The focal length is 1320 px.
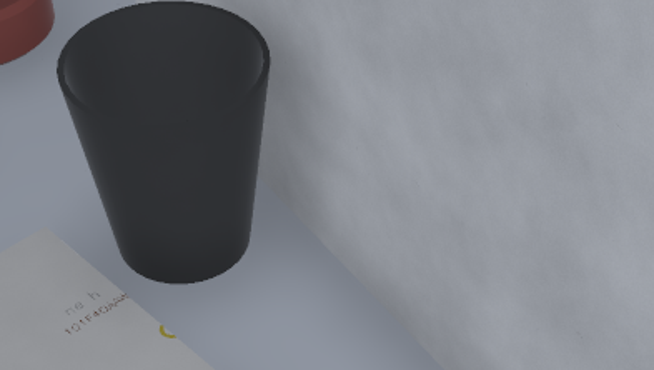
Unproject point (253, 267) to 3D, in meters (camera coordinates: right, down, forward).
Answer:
(-0.035, 0.040, 0.639)

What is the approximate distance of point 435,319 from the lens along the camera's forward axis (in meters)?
0.579

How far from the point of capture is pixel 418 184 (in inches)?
21.40

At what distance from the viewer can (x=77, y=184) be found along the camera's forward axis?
68.4 centimetres

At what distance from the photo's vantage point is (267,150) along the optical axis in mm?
665

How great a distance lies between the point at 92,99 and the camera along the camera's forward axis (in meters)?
0.613

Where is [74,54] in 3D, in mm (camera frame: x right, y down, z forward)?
(-111, -58, 593)

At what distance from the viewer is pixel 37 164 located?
27.37 inches

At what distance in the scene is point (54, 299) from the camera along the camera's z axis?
24.02 inches

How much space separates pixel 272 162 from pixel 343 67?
0.117m

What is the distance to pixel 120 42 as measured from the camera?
0.616 meters

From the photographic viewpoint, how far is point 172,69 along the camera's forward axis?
63.3 cm

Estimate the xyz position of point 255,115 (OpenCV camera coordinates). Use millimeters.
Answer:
(-31, -30, 578)
